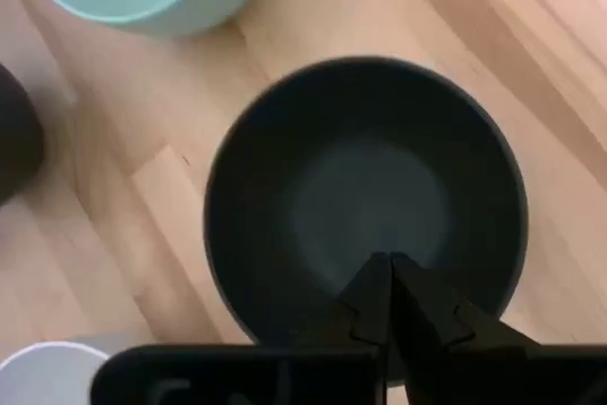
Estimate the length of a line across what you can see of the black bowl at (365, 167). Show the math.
True size ≈ 15.8 cm
Opposite edges: (205, 216), (519, 173)
Apparent size = √((519 − 205)² + (216 − 173)²) = 317 px
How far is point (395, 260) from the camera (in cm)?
10.0
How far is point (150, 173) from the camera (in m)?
0.270
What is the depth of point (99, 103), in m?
0.281
